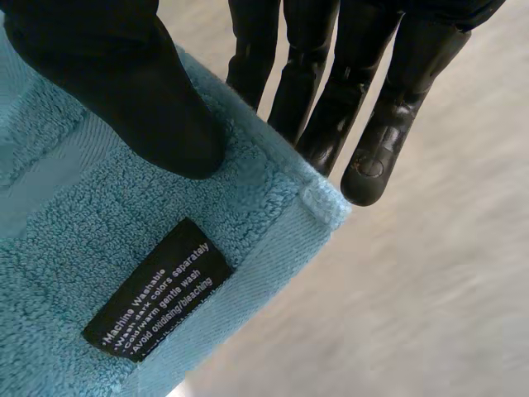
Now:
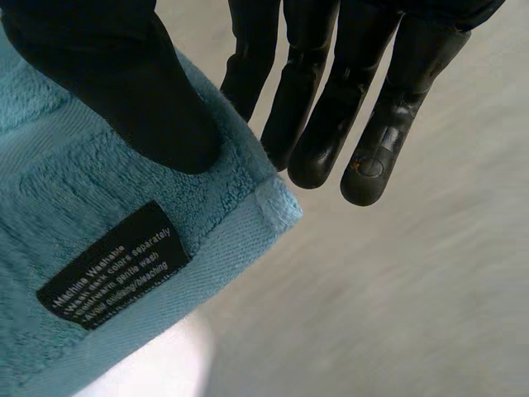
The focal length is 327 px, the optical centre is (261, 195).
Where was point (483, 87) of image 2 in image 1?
[520, 127]
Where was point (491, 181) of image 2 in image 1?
[524, 226]
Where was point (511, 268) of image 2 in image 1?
out of view
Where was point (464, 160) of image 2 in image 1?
[496, 201]
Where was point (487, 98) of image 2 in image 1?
[524, 138]
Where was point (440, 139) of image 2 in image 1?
[472, 178]
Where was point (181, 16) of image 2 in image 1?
[208, 38]
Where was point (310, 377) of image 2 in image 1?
out of view
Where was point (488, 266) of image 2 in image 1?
[519, 316]
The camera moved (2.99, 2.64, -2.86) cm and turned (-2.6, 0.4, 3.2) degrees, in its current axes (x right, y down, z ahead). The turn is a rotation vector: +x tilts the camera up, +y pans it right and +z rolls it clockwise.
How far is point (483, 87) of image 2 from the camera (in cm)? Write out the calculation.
In image 1: (520, 127)
Lens distortion: small
With the camera's turn undone = (520, 127) rotated by (2.6, -0.4, -3.2) degrees = (515, 97)
Shift in x = 515 - 483 = 32 px
Pixels from centre = 515 - 261 = 254 px
Depth = (focal length * move right - pixels from centre * move ahead) / shift = (327 * 2.99 - 254 * (-2.86)) / 32 = (977.73 - (-726.44)) / 32 = 1704.17 / 32 = 53.3 cm
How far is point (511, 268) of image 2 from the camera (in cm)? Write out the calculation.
In image 1: out of view, so can't triangulate
Estimated depth ≈ 58.3 cm
